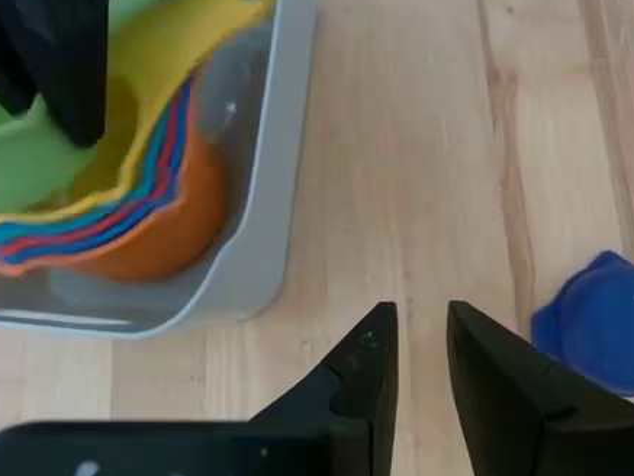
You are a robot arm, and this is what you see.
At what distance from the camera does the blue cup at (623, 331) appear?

Approx. 156 mm

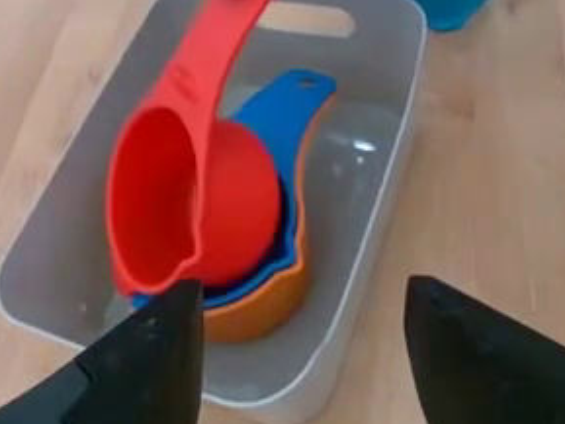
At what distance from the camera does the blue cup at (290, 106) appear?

Approx. 299 mm

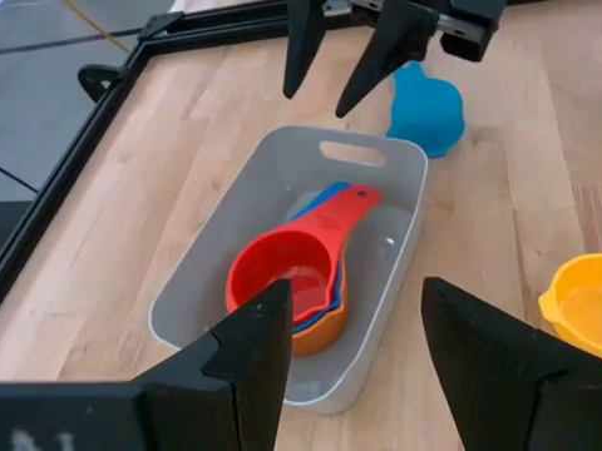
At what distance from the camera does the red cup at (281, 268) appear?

Approx. 317 mm

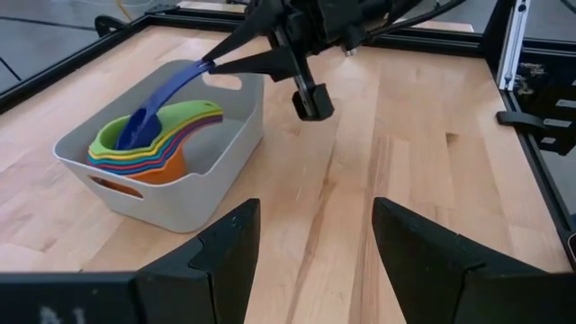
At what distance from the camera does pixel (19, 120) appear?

Approx. 420 mm

